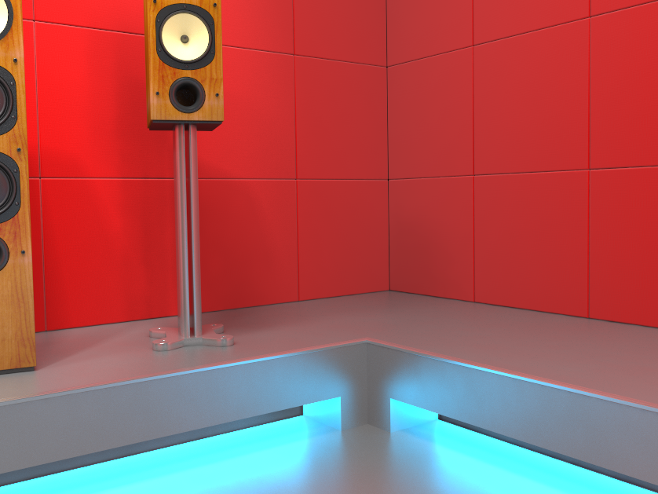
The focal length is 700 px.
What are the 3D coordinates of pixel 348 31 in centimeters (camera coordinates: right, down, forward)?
(8, -92, 296)

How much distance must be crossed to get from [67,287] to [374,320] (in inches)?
40.7

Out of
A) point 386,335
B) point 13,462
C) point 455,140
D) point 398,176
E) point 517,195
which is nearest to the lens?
point 13,462

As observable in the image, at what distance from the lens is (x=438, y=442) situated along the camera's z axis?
1907mm

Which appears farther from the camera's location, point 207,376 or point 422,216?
point 422,216

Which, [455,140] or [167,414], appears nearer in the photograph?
[167,414]

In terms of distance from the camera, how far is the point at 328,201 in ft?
9.62

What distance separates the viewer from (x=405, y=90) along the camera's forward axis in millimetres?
3009

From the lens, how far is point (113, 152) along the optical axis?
2.37 m

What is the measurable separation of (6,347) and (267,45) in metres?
1.56

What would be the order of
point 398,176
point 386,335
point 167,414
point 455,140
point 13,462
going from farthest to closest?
point 398,176 > point 455,140 > point 386,335 > point 167,414 > point 13,462

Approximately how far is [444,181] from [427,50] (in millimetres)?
550

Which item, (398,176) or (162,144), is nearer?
(162,144)

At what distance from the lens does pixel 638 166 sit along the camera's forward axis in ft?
7.21

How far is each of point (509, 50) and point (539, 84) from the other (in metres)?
0.19

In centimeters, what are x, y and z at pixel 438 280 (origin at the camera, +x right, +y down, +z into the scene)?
(46, 14, 291)

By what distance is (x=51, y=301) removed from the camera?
227cm

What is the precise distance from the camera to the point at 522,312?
252cm

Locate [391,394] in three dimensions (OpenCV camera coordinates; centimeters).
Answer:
(18, 42, 198)

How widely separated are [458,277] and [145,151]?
51.8 inches

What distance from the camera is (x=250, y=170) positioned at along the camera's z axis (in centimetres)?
270

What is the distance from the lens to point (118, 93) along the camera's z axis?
2.37 metres

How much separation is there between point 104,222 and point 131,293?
0.87 feet
